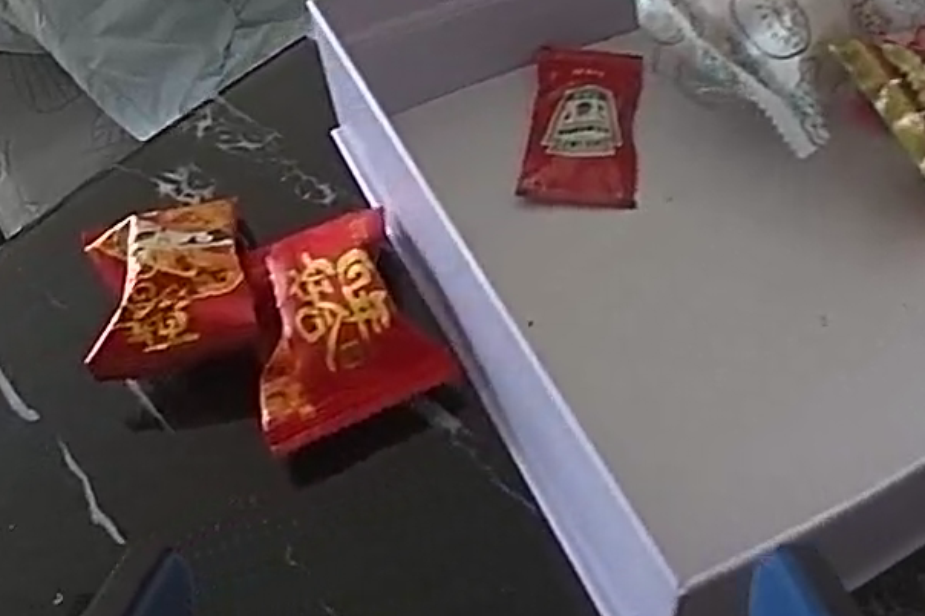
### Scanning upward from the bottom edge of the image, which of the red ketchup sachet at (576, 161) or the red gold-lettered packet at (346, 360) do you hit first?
The red gold-lettered packet

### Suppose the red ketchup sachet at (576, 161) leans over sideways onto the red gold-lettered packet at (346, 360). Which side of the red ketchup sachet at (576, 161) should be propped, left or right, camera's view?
Left

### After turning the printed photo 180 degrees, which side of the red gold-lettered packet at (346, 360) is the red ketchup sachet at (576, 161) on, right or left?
Left

